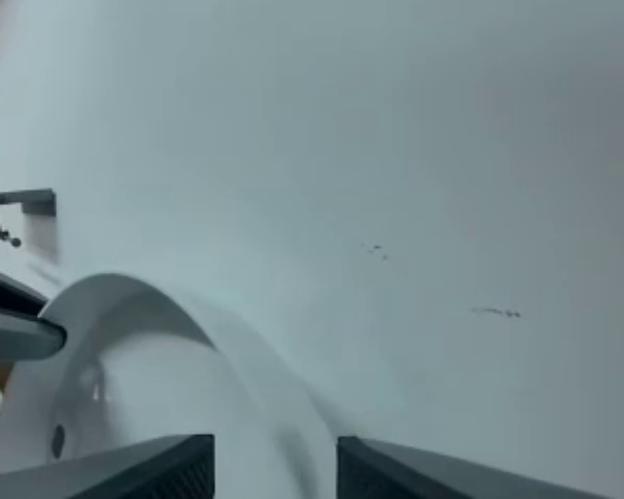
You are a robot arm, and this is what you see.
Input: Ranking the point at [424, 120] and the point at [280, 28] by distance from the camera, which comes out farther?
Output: The point at [280, 28].
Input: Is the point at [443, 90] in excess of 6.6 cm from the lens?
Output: Yes.
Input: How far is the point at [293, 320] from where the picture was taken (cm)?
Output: 20.7 cm.
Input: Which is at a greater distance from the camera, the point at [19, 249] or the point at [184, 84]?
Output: The point at [19, 249].
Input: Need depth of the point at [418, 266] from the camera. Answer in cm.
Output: 16.5 cm.
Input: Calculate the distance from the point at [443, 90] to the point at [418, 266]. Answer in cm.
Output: 9.1 cm.
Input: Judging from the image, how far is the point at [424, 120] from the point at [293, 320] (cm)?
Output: 14.3 cm.
